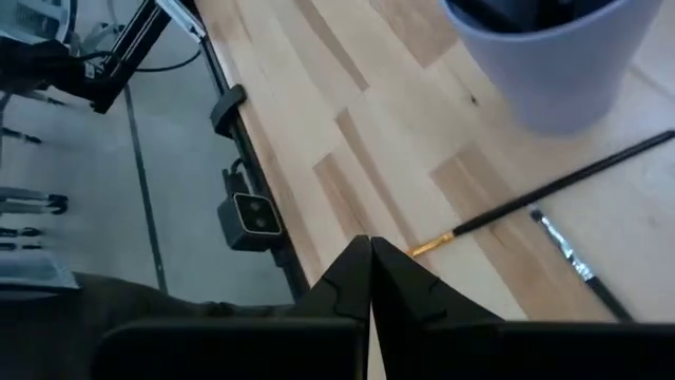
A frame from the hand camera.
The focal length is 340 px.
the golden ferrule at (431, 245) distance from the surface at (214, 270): 157.1 cm
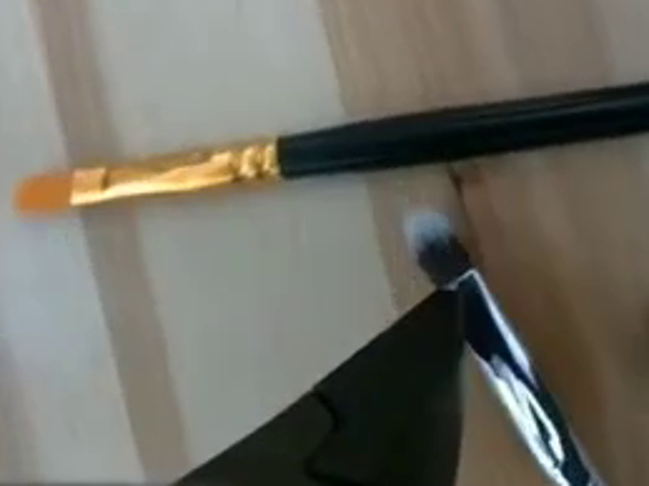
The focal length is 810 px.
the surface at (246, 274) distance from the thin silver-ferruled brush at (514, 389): 3.8 cm
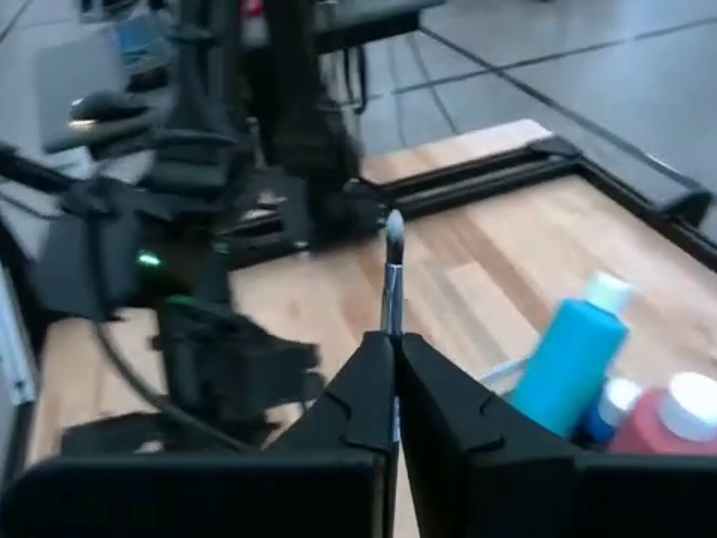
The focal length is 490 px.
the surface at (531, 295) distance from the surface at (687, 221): 22.9 cm
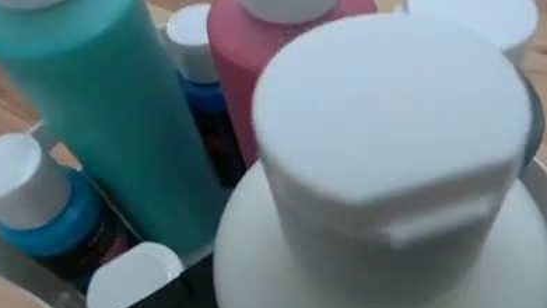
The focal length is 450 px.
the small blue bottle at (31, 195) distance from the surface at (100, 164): 2.6 cm
